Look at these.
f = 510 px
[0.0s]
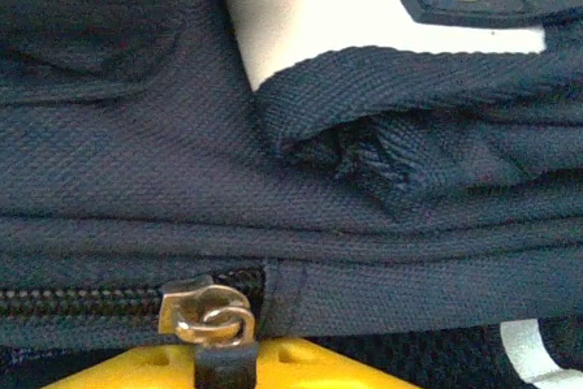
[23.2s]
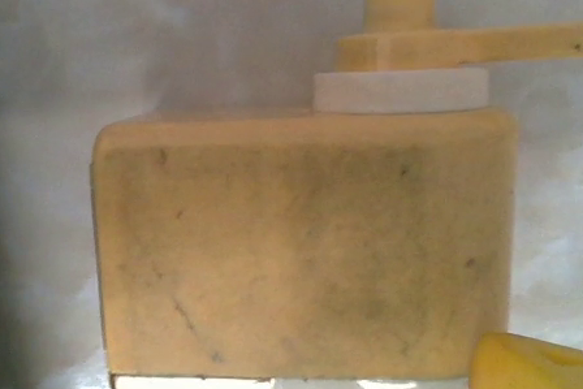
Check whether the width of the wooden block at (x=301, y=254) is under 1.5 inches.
no
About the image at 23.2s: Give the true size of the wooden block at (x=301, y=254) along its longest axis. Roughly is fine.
3 inches
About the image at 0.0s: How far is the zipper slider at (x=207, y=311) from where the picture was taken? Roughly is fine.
3 inches
